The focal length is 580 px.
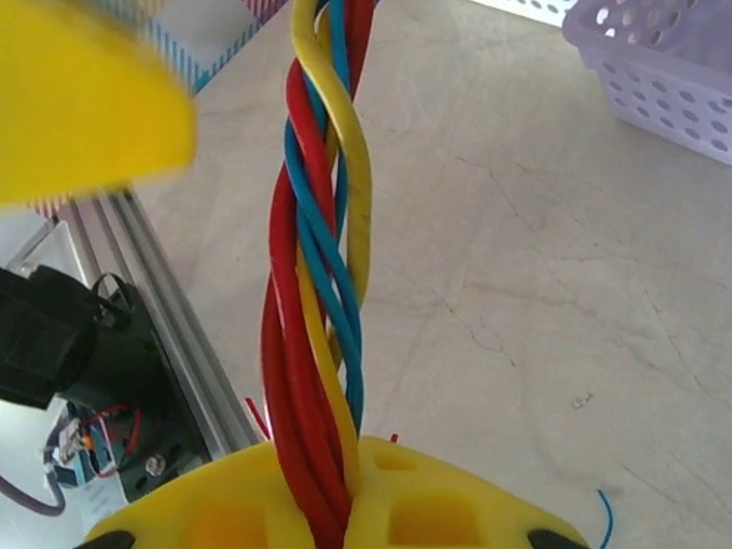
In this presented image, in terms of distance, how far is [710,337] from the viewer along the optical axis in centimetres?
28.6

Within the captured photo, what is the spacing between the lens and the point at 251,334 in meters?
0.43

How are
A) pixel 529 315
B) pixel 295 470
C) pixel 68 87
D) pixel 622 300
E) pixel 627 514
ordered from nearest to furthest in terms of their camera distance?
pixel 295 470 → pixel 68 87 → pixel 627 514 → pixel 622 300 → pixel 529 315

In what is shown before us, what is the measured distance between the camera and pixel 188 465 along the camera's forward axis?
15.92 inches

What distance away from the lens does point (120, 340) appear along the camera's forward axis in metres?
0.42

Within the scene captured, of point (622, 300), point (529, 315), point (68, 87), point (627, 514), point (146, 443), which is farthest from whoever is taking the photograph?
point (146, 443)

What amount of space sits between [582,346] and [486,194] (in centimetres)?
11.9

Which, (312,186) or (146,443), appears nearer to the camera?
(312,186)

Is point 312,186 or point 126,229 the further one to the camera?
point 126,229

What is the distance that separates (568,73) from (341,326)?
375mm

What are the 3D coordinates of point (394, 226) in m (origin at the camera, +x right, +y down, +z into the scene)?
(0.020, -0.034, 0.407)

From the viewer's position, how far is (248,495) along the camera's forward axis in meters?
0.07

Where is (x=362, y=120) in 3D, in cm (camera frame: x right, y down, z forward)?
(-0.3, -12.7, 47.3)

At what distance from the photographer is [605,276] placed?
0.32m

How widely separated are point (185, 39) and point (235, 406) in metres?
0.44

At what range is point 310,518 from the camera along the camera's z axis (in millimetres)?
68

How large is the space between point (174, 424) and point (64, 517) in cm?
12.8

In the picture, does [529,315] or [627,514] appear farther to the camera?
[529,315]

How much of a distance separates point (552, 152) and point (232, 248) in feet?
0.85

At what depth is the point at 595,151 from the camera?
35.7 cm

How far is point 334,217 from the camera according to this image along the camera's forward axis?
0.242 ft

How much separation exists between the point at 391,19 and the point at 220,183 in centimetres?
21.5

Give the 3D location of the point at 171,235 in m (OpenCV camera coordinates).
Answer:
(-0.183, -0.037, 0.533)
